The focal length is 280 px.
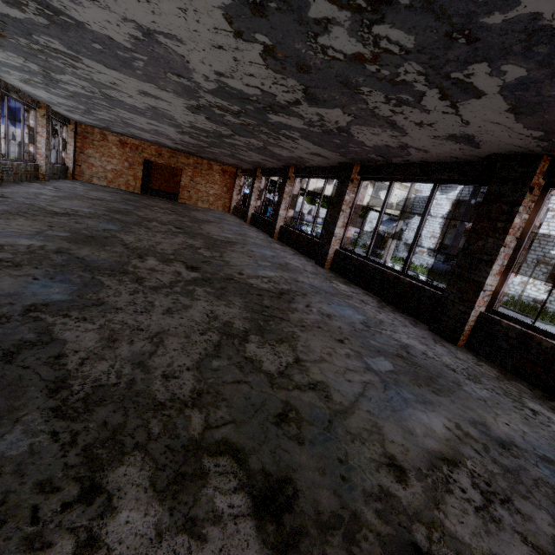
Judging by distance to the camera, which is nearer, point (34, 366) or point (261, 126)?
point (34, 366)

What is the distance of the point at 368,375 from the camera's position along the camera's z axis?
320cm

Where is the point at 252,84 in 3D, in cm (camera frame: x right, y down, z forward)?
(-37, -291, 419)

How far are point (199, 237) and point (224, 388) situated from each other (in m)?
7.07

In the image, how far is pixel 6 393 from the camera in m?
1.86

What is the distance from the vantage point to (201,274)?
5.27 m

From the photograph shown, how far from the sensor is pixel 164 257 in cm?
571

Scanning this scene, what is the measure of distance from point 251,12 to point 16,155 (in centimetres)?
4667

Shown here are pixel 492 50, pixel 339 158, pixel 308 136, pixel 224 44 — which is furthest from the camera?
pixel 339 158

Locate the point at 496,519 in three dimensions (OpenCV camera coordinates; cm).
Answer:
(145, 161, 184)

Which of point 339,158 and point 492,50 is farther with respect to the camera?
point 339,158

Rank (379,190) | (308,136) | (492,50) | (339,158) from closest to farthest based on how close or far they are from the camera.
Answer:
(492,50) → (308,136) → (339,158) → (379,190)

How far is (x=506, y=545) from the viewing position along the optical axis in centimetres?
169

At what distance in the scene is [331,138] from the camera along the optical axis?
6.02 metres

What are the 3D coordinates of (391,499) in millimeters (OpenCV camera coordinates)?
(738, 1440, 1796)

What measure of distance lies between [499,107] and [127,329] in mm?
4744

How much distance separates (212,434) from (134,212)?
10246 millimetres

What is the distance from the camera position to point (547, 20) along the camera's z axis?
1862 mm

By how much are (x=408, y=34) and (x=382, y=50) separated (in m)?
0.33

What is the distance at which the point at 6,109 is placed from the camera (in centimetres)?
946

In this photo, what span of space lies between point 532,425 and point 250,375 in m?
3.16

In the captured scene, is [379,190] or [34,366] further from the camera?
[379,190]

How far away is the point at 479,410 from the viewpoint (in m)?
3.07
